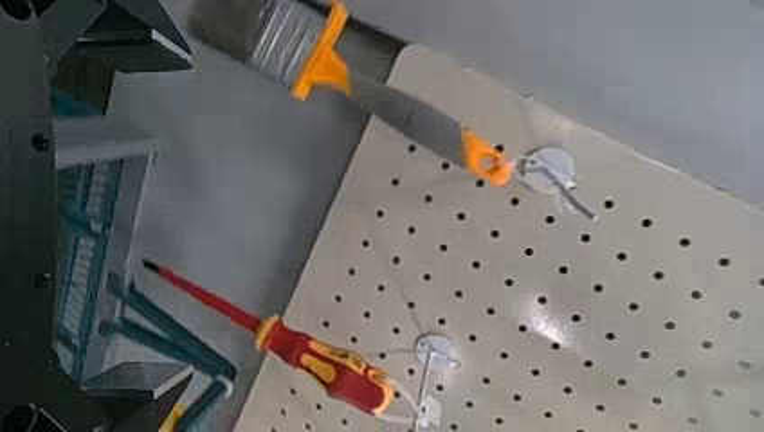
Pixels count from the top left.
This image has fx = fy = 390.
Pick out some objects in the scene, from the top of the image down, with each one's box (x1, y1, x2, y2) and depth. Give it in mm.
white pegboard: [236, 47, 764, 432], 286 mm
red yellow screwdriver: [142, 259, 395, 416], 251 mm

